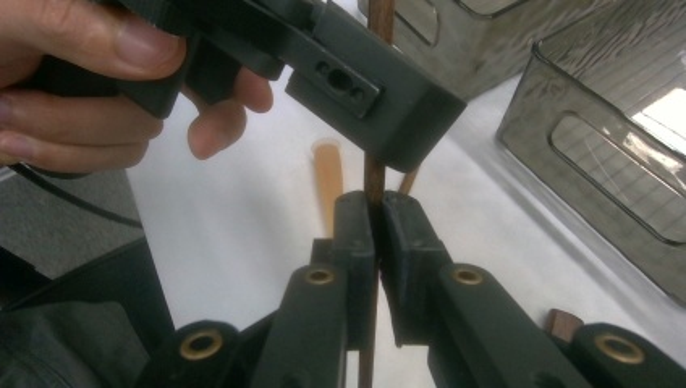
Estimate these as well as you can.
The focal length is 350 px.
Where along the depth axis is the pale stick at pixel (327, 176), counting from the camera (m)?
Close to 0.245 metres.

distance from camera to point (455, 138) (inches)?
Somewhere near 10.0 inches.

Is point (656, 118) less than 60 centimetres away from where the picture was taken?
yes

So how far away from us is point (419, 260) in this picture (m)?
Approximately 0.067 metres.

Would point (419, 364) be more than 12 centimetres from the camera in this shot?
yes

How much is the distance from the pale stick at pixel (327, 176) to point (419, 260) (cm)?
Roughly 18.2 centimetres in a straight line.

